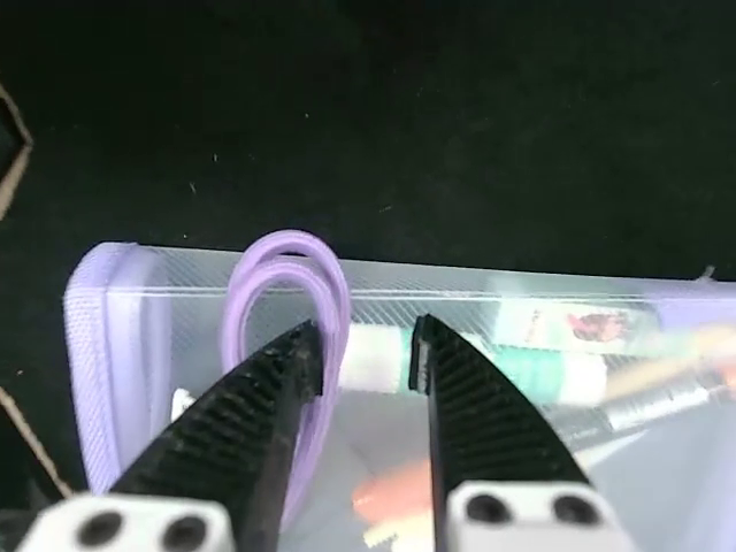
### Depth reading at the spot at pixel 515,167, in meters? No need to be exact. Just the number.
0.16

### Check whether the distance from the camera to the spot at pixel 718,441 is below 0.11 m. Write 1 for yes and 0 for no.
0

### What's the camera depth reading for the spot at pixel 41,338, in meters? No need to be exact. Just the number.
0.16

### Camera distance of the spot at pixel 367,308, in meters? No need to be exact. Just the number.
0.17

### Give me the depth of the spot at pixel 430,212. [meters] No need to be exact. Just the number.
0.16

